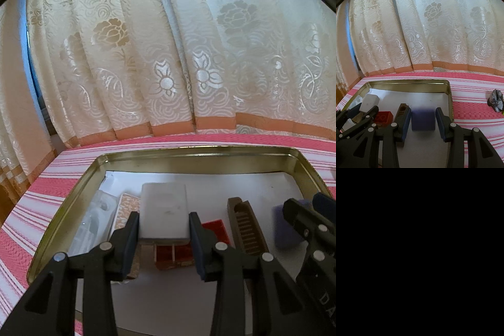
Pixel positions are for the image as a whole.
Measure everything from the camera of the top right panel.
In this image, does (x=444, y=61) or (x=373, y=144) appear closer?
(x=373, y=144)

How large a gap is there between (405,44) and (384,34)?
0.11 m

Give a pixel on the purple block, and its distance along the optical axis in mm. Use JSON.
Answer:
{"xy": [423, 120], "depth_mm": 135}

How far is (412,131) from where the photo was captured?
13.3cm

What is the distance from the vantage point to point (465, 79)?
266mm

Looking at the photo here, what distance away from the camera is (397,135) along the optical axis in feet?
0.21

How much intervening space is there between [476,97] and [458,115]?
0.287 feet

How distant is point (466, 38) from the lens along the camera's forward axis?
23.1 cm

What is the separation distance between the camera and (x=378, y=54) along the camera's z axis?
34.7 centimetres

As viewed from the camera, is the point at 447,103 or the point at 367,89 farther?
the point at 367,89

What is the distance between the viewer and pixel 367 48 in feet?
1.08

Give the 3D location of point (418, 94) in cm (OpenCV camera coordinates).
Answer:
(-0.5, 3.0, 22.1)

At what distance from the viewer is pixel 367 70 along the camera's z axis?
1.401 ft

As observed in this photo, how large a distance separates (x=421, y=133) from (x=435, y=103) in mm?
80

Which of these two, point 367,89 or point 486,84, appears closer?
point 486,84

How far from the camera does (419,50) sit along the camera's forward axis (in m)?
0.29

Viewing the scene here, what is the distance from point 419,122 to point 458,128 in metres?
0.08

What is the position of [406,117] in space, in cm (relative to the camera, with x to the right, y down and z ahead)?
(-1.7, 4.1, 9.0)
